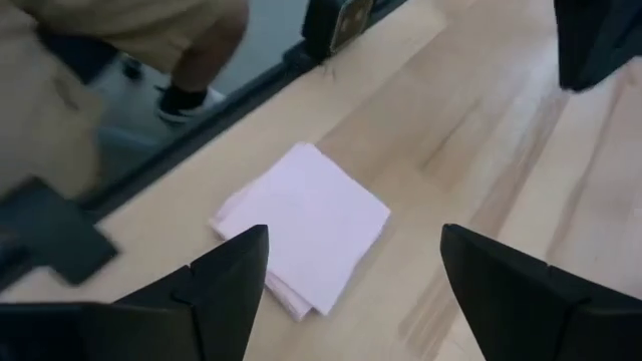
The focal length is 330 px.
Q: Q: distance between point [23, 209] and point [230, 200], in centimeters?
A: 9.5 centimeters
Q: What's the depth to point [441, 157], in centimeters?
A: 24.8 centimeters
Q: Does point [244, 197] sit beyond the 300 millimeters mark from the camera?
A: no
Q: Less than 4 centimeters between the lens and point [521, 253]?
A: no
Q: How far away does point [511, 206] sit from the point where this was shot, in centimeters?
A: 24.8 centimeters
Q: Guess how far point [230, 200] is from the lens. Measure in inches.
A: 7.1 inches
